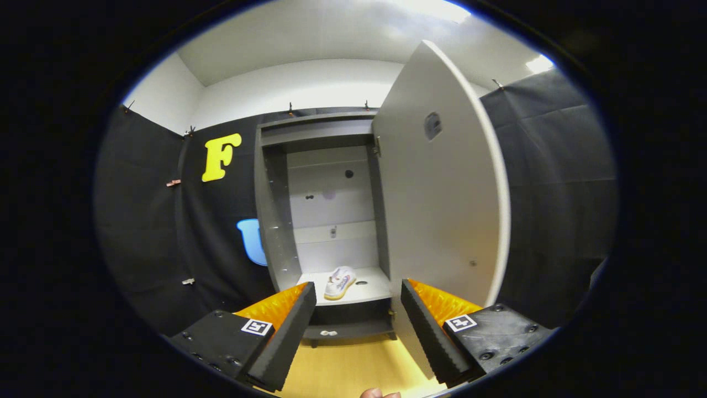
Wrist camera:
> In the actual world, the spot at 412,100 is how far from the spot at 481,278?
They're about 11 inches apart.
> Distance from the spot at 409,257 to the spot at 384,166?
Approximately 10 inches.
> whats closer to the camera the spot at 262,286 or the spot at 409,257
The spot at 409,257 is closest.
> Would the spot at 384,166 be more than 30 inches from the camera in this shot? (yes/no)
No
